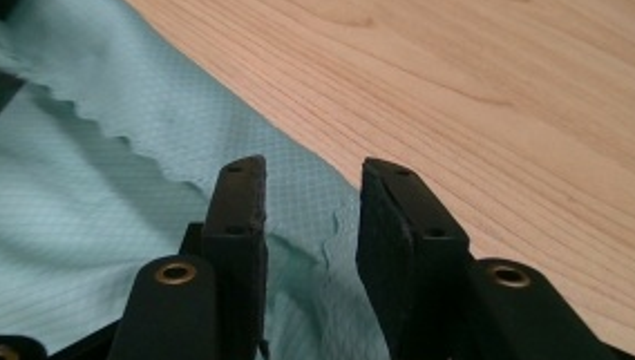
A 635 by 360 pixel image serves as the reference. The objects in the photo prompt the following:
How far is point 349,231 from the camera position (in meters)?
0.133

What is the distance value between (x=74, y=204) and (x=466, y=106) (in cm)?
14.7

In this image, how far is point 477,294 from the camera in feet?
0.225

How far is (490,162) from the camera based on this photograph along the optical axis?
18.4 cm

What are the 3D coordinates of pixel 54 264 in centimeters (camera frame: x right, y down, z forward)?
(-7.1, 2.3, 12.5)

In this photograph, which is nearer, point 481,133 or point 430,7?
point 481,133

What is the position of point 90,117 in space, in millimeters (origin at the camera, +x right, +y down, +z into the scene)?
(-80, -22, 165)

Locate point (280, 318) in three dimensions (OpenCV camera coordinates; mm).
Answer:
(-9, 34, 119)

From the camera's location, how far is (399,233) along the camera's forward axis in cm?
7.9

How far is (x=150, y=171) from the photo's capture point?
0.156m

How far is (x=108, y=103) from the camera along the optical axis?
0.533 feet

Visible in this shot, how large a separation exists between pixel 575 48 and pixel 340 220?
15.0 centimetres

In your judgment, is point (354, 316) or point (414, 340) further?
point (354, 316)

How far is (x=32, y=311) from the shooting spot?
11.3cm

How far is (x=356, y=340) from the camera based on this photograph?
11.4 centimetres

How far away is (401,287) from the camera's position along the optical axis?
0.077 metres

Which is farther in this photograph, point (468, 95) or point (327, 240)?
point (468, 95)

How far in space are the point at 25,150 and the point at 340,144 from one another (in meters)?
0.109

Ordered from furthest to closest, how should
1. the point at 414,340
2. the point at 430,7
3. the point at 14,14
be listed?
the point at 430,7 → the point at 14,14 → the point at 414,340

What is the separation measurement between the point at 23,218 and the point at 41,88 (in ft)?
0.177

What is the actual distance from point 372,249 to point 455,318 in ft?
0.067

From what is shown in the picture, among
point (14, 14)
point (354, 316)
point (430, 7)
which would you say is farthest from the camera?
point (430, 7)

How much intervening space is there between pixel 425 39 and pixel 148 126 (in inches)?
4.78
